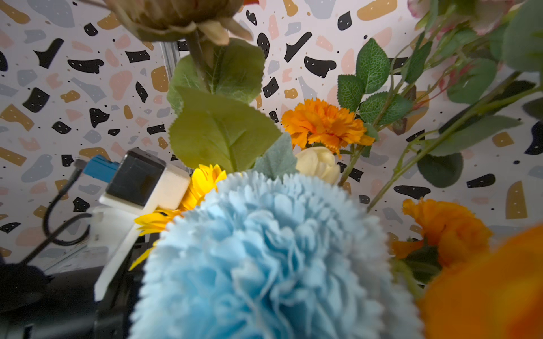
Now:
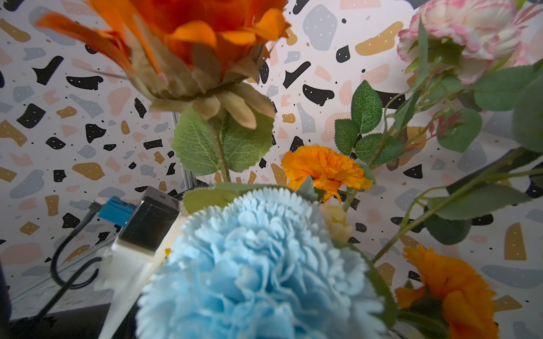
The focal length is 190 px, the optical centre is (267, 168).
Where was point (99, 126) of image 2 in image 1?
[102, 111]
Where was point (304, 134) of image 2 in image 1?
hidden
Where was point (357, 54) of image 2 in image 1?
[358, 20]
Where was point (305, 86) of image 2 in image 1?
[306, 59]
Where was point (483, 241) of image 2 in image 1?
[485, 203]
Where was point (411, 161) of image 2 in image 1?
[415, 126]
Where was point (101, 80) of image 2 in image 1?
[102, 63]
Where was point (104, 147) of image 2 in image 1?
[109, 131]
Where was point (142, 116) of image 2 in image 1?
[143, 101]
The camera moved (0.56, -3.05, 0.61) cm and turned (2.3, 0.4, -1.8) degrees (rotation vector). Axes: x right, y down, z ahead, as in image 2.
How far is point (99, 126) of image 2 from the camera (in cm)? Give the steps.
In image 1: (102, 111)
Lens distortion: small
Without the rotation = (102, 111) rotated by (-2.3, -0.4, 1.8) degrees = (103, 114)
Disparity in y = 114 - 126 = -12 px
Pixels from centre = 114 - 168 = -54 px
Depth = (focal length · move down - pixels from centre · move ahead) / disparity = (190 · (-3.05) - (-54) · 0.61) / (-12) = (-579.5 - (-32.94)) / (-12) = -546.56 / (-12) = 45.5 cm
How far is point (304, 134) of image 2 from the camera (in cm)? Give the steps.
In image 1: hidden, so can't triangulate
Depth ≈ 39.1 cm
